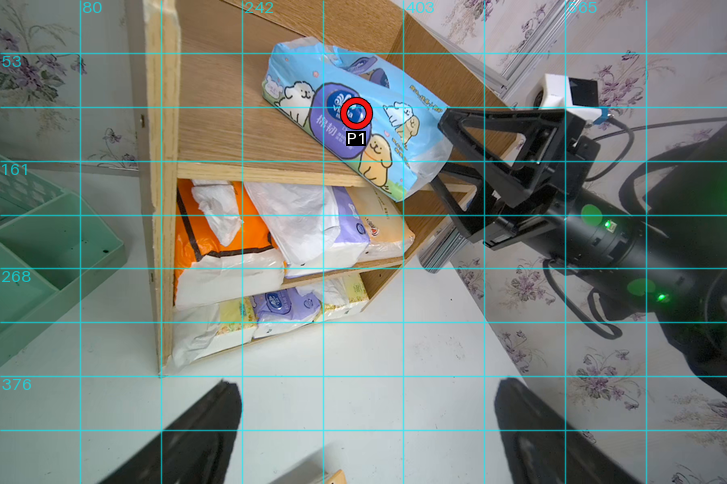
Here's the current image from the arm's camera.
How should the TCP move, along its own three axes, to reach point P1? 1.0 centimetres left, 7.4 centimetres up, 16.0 centimetres forward
